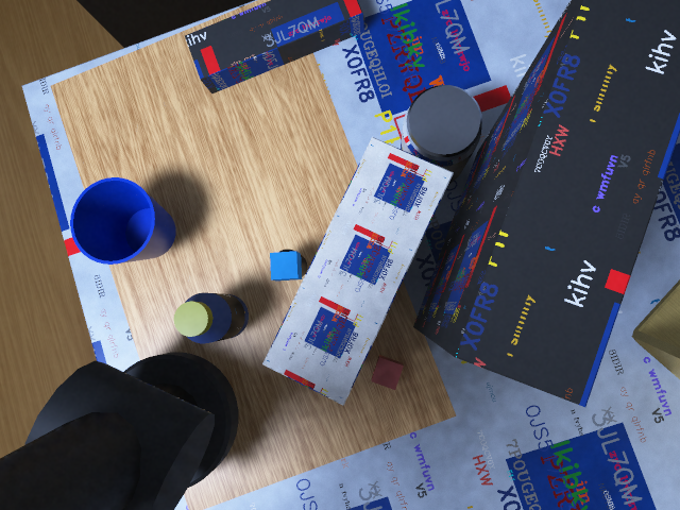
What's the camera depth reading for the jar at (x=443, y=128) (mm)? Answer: roughly 445 mm
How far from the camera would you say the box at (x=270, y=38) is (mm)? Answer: roughly 544 mm
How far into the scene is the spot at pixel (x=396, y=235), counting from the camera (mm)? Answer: roughly 342 mm
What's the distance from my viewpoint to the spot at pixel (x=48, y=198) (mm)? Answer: roughly 1512 mm
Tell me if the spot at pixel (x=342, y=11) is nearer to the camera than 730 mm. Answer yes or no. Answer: yes
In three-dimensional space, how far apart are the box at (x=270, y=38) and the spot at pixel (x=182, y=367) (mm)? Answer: roughly 342 mm
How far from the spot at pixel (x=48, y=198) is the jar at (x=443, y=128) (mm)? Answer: roughly 1407 mm
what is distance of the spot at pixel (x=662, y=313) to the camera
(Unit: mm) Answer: roughly 514 mm
